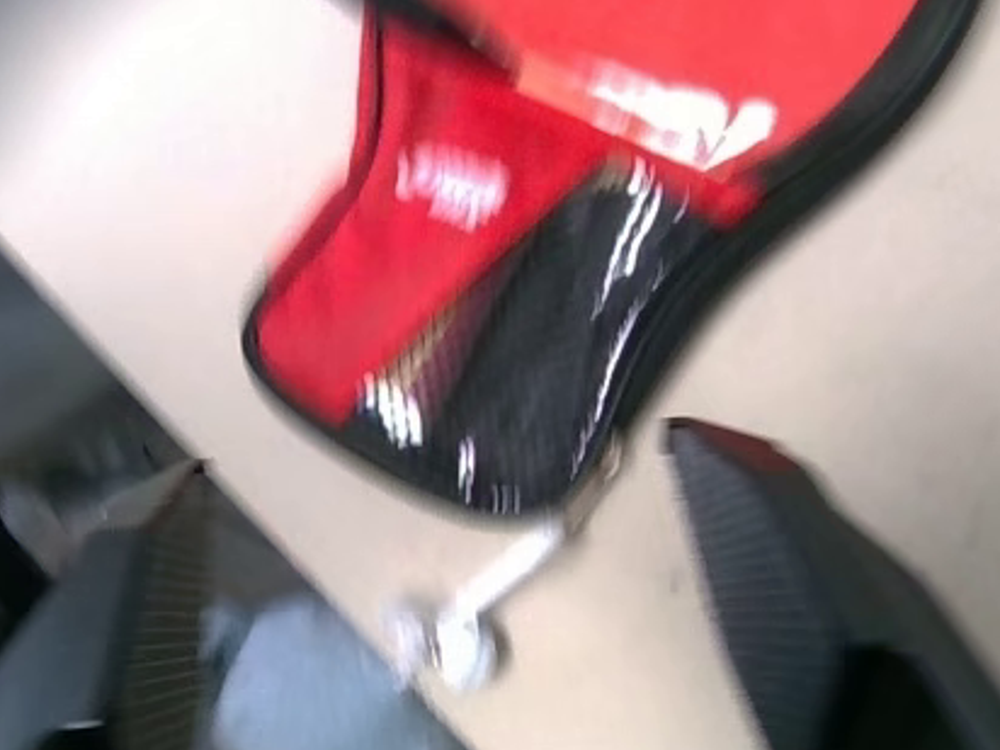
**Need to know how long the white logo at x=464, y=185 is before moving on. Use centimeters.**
3.8 cm

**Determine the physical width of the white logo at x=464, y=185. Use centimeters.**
2.5 cm

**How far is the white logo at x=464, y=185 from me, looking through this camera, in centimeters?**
32.0 cm

